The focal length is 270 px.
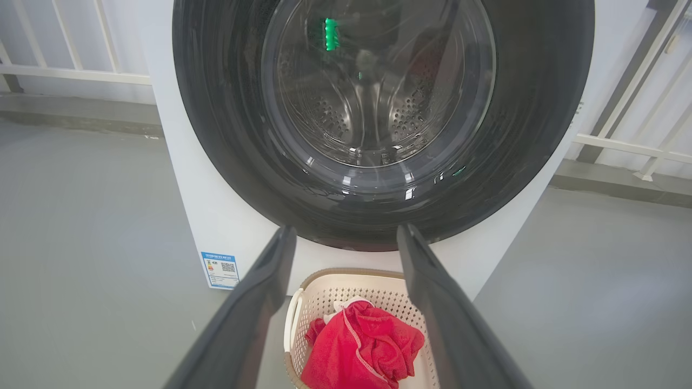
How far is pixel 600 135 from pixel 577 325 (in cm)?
123.7

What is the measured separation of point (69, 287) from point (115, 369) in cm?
27.7

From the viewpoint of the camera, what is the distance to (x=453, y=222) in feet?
1.366

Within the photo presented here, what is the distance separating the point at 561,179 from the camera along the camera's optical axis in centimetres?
132.5

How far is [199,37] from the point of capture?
0.290m

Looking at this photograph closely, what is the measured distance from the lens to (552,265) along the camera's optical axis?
85.6 centimetres

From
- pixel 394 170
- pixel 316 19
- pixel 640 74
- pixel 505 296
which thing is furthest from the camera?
pixel 640 74

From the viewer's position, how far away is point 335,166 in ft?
1.435

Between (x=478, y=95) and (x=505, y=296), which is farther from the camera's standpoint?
(x=505, y=296)

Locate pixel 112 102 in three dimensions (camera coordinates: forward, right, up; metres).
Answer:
(1.302, -1.238, 0.558)

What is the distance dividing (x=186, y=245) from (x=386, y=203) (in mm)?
614

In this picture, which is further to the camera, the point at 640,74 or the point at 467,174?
the point at 640,74

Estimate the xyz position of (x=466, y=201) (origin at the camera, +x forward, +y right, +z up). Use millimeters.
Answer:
(398, 178, 12)

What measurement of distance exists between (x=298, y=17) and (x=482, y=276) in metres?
0.567

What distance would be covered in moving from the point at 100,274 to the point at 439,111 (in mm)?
848

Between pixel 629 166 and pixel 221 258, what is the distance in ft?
7.148

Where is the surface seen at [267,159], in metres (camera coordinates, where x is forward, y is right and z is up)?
(0.383, -0.120, 0.073)

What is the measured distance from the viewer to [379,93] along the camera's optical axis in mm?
375

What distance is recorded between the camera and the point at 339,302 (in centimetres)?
55.6

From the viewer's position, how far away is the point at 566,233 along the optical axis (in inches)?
40.36

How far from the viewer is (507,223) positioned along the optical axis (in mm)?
473

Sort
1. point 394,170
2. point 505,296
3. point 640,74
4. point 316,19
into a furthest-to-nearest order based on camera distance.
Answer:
point 640,74 > point 505,296 > point 394,170 > point 316,19

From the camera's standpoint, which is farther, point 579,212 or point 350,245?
point 579,212
